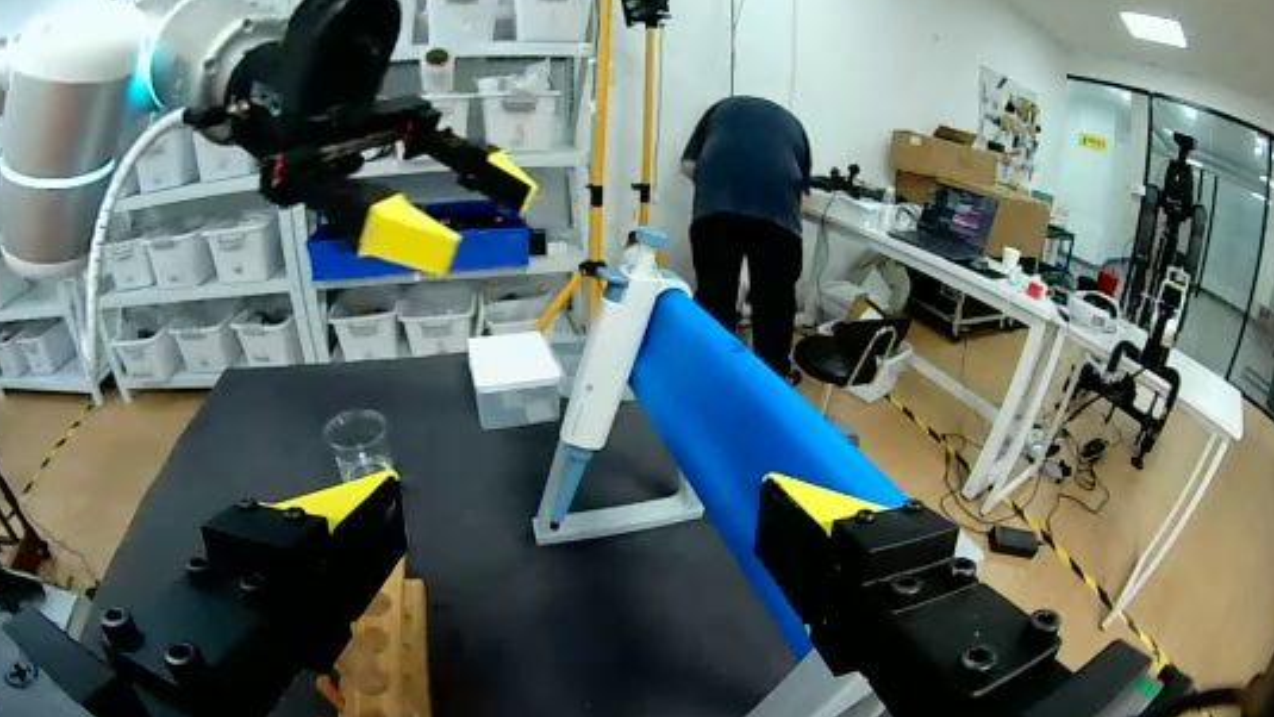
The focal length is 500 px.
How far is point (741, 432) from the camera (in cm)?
19.6
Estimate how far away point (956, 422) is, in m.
1.757
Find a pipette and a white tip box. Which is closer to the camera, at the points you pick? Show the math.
Pipette: at (596, 389), depth ≈ 30.3 cm
White tip box: at (513, 379), depth ≈ 58.7 cm
Compare the depths: 30.3 < 58.7
Closer to the camera: pipette
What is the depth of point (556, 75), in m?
2.096
